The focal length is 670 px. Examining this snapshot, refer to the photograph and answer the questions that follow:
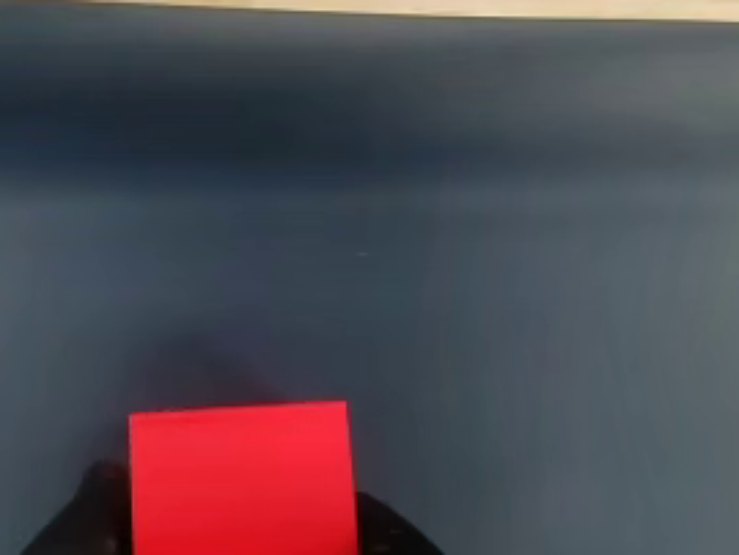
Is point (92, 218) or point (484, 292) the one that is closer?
point (92, 218)

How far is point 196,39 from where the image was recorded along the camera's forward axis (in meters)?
0.14

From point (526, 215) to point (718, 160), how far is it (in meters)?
0.05

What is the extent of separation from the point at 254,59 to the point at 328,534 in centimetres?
9.2

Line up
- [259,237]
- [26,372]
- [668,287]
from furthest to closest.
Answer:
[668,287] > [259,237] > [26,372]

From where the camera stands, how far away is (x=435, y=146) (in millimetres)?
146

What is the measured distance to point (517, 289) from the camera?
5.67 inches

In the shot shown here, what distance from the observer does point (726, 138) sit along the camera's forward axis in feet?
0.56

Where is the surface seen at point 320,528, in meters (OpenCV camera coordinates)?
(-0.008, 0.039, 0.105)

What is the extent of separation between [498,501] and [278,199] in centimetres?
7.0

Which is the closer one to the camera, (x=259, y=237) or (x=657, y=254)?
(x=259, y=237)

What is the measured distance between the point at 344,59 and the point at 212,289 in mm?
57

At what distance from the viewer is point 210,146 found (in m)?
0.13

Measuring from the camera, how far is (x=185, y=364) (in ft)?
0.39

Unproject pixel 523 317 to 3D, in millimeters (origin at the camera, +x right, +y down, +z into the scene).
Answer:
(29, 8, 143)

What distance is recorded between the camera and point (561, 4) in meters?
1.19

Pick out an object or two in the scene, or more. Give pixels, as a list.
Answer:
- red cube (243, 523)

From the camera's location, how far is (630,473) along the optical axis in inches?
5.60
